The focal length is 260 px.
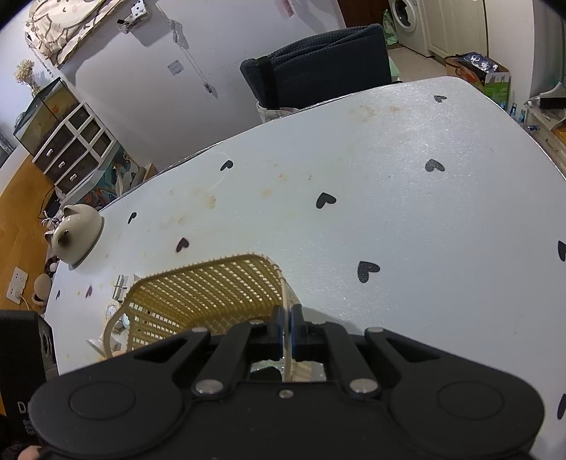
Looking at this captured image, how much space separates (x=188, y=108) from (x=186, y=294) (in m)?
1.058

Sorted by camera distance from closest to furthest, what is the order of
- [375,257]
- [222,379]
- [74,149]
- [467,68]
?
[222,379] → [375,257] → [74,149] → [467,68]

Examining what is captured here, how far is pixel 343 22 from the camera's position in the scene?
74.0 cm

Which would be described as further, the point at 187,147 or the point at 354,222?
the point at 187,147

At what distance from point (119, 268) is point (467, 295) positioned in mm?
567

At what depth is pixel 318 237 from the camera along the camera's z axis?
0.318m

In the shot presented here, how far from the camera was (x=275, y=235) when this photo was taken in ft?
1.132

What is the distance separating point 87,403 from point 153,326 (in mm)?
243

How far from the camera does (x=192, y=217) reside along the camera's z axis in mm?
432

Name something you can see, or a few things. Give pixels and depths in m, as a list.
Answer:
- dark chair (318, 67): 0.534 m

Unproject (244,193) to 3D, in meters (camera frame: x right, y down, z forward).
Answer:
(-0.069, -0.083, 0.411)

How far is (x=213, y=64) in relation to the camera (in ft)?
2.789

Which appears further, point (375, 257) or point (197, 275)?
point (375, 257)

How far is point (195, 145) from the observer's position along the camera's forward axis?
115.7 cm

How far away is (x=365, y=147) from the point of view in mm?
368

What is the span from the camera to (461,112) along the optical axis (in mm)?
337

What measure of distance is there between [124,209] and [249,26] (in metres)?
0.805

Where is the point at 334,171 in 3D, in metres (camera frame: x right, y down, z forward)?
(0.066, -0.108, 0.366)
